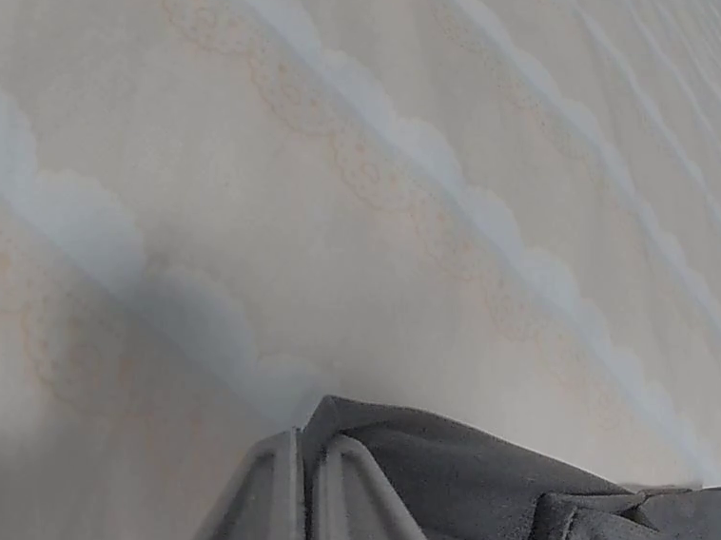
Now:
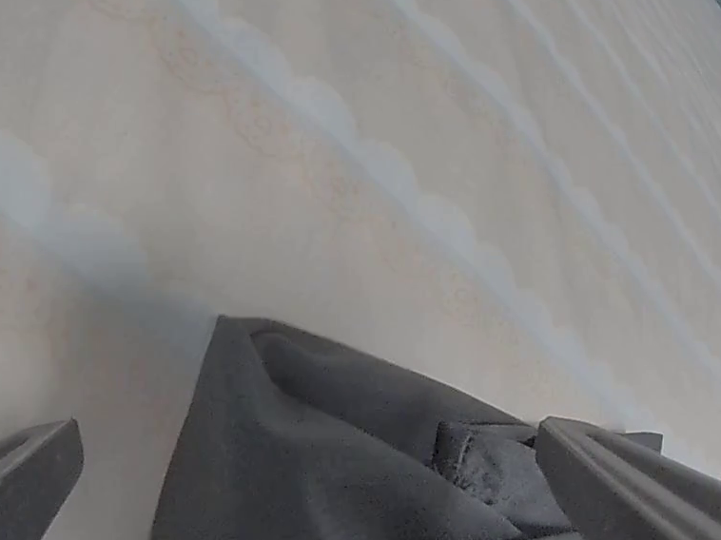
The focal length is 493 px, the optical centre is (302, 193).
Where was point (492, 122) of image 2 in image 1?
[586, 165]
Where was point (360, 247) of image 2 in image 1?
[470, 309]
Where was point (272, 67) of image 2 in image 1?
[377, 107]
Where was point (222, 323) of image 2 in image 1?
[331, 404]
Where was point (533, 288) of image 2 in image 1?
[628, 343]
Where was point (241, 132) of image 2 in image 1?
[348, 182]
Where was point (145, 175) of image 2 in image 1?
[248, 232]
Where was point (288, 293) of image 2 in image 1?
[400, 363]
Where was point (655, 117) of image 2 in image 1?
out of view
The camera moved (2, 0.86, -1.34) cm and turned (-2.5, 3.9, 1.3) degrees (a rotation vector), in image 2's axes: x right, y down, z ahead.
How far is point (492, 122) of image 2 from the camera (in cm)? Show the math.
Same point in image 1: (586, 165)
Lens distortion: too large to triangulate
Depth ≈ 19.8 cm
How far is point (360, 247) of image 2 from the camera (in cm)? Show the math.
Same point in image 1: (470, 309)
Lens distortion: too large to triangulate
Depth ≈ 14.4 cm
